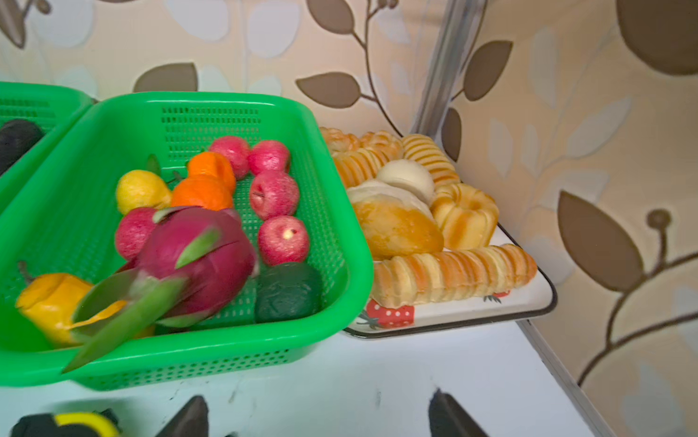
- Find which of the surface at (161, 148) and the surface at (118, 245) lies farther from the camera.
- The surface at (161, 148).
- Could you tell me how far apart the surface at (536, 27) and the surface at (195, 402) really are?
- About 48.8 cm.
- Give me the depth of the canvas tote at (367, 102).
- Not in frame.
- Which has the lower depth value, the surface at (506, 105) or the bread tray at (507, 301)?
- The bread tray at (507, 301).
